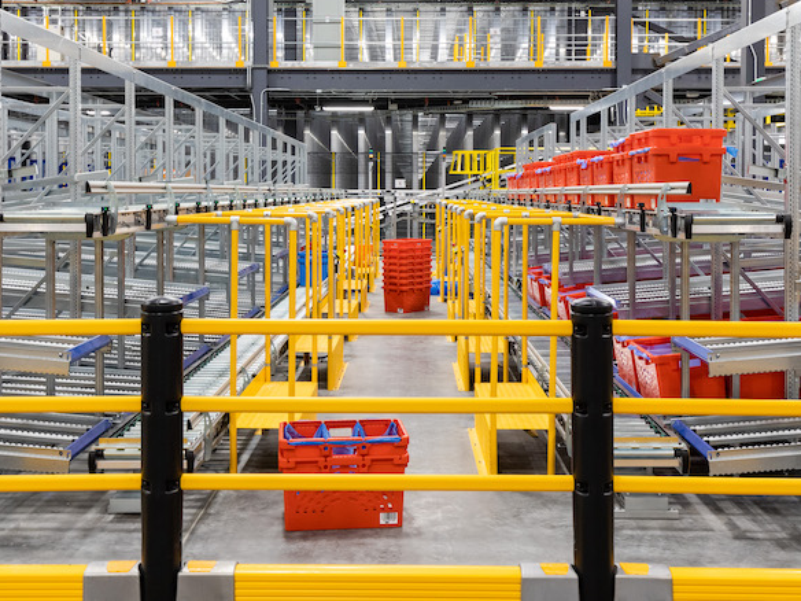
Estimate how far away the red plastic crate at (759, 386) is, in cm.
539.5
